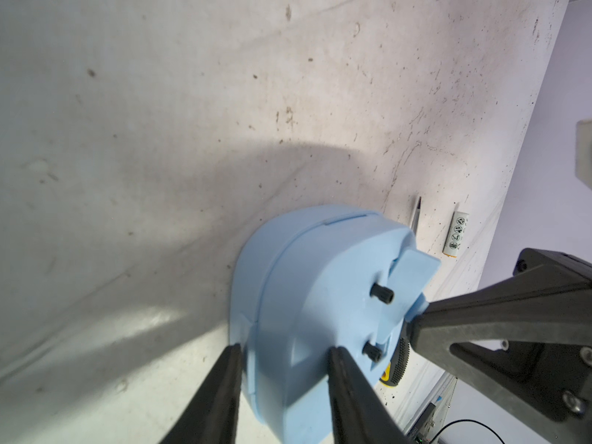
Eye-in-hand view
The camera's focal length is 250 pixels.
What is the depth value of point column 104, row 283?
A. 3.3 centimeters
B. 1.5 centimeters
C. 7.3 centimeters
C.
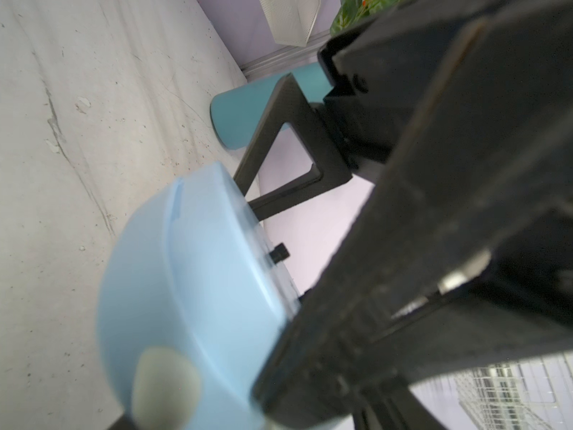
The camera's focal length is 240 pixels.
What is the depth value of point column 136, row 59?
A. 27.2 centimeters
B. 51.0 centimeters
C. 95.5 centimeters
A.
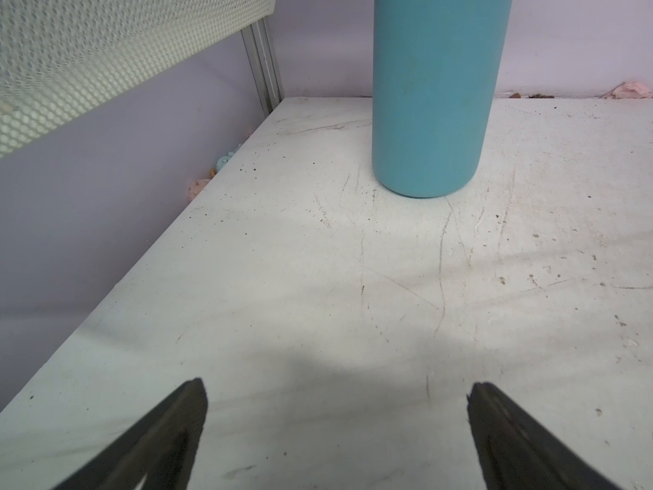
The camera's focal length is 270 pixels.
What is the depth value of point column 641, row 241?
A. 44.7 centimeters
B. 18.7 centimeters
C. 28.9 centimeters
B.
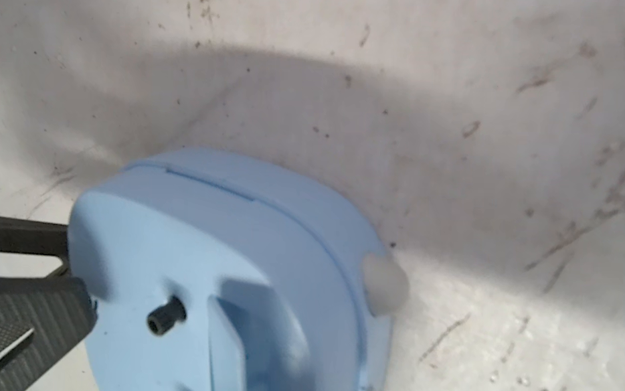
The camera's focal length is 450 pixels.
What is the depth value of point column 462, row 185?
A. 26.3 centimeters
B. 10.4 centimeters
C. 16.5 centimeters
B.
